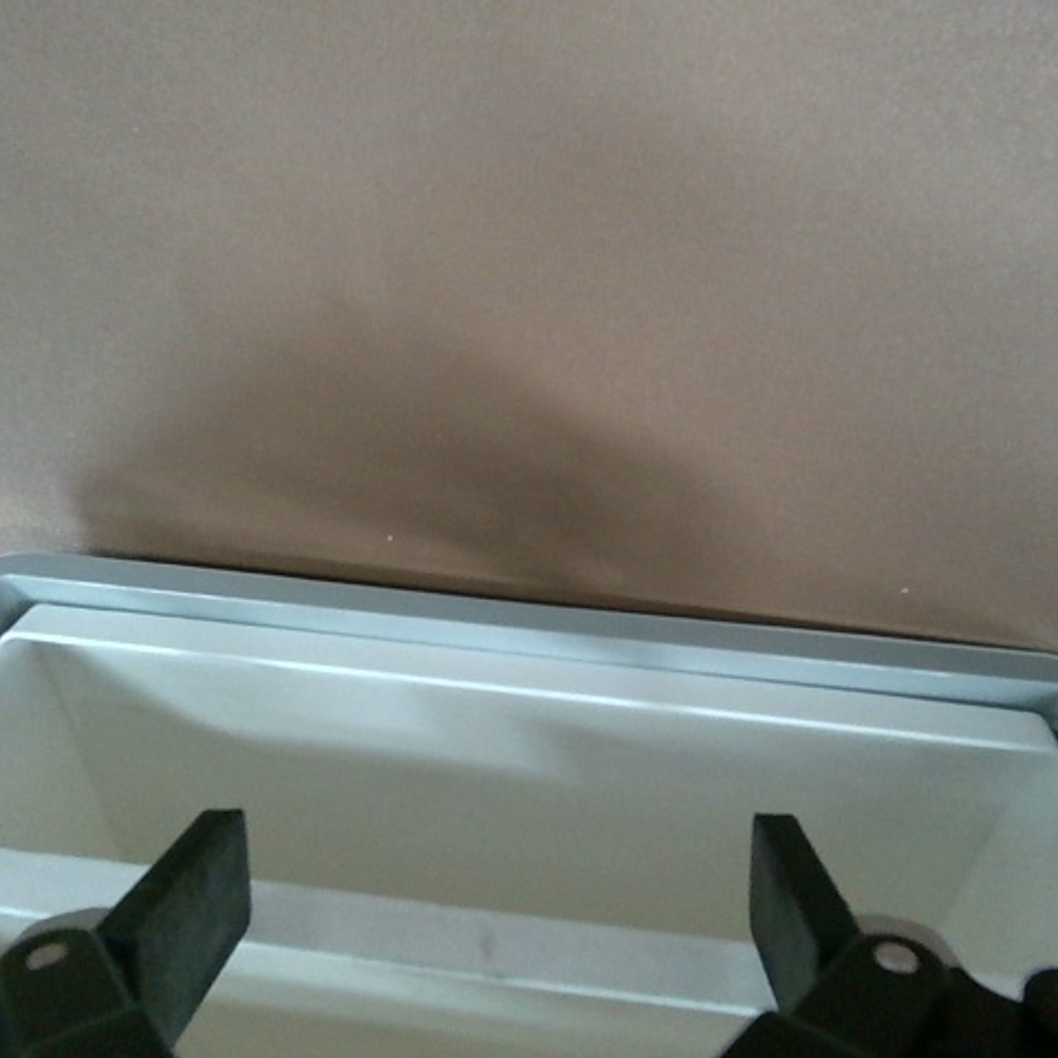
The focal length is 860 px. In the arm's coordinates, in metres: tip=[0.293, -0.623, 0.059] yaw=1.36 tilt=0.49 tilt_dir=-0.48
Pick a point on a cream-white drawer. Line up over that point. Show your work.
Cream-white drawer: at (503, 631)
Where the gripper would land: (500, 861)
Offset right in the picture: about -0.009 m
Offset up in the picture: about 0.014 m
Picture right, in the arm's axes = (cos(yaw), sin(yaw)) = (cos(1.36), sin(1.36)) = (0.209, 0.978)
Picture up, in the arm's axes = (-sin(yaw), cos(yaw)) = (-0.978, 0.209)
Move = offset right * picture right + offset up * picture up = -0.009 * (0.209, 0.978) + 0.014 * (-0.978, 0.209) = (-0.016, -0.006) m
New position = tip + move = (0.293, -0.623) + (-0.016, -0.006) = (0.277, -0.629) m
Distance to move = sqrt((-0.016)^2 + (-0.006)^2) = 0.017 m
Lined up before moving (within 0.02 m)? 0.017 < 0.02, so yes
